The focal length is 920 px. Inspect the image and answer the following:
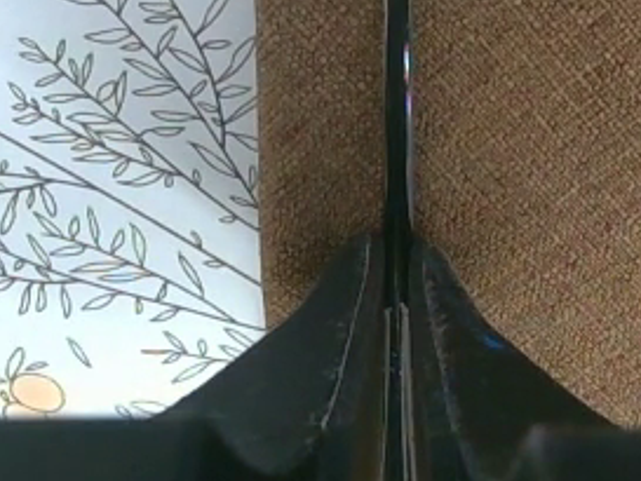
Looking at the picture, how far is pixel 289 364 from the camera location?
3.71 inches

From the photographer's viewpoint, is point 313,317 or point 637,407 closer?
point 313,317

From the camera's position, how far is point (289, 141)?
14.0cm

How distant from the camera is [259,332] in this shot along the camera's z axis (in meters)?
0.165

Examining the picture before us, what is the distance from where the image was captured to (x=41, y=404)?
181mm

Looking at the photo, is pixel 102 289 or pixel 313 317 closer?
pixel 313 317

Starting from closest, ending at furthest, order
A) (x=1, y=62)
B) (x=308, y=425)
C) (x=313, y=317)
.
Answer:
(x=308, y=425) < (x=313, y=317) < (x=1, y=62)

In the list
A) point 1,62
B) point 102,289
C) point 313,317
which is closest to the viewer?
point 313,317

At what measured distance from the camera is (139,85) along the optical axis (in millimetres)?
139

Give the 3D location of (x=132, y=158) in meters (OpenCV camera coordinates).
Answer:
(-0.029, -0.013, 0.146)

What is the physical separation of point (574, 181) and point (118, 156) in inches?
2.78

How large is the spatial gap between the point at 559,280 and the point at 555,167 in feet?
0.072

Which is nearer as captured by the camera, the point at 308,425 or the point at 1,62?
the point at 308,425

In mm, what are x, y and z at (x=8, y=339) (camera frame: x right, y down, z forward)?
(-55, 17, 172)

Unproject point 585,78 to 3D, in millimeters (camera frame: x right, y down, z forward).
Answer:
(38, -23, 128)

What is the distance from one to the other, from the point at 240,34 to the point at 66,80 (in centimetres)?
2.8

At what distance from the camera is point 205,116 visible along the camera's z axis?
0.461ft

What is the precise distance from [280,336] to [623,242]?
0.067 meters

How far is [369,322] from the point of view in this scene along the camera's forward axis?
11.9 cm

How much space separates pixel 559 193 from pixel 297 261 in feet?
0.144

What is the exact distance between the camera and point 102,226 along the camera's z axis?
0.507 feet

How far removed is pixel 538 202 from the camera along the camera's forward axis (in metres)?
0.141

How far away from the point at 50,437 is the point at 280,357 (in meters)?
0.061
